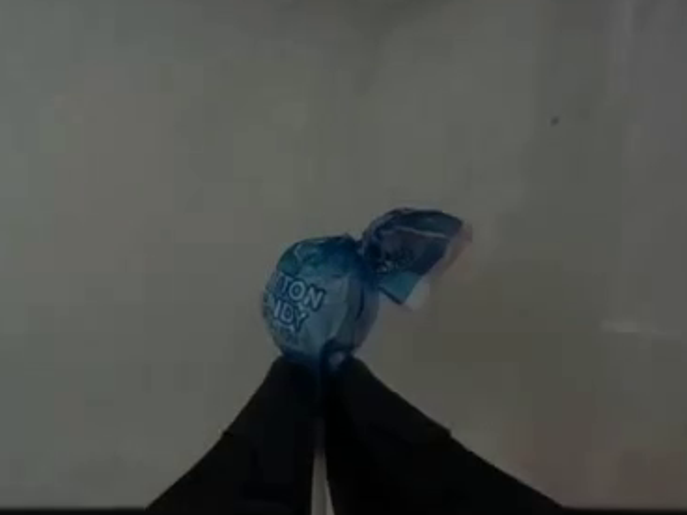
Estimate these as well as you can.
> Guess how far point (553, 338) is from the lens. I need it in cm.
17.5
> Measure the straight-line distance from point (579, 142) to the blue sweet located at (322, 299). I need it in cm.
11.0
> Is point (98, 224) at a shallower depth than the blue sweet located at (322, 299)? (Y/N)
N
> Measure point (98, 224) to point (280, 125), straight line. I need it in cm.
6.5
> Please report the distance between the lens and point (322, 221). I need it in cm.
17.9
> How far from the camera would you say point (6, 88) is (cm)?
18.7
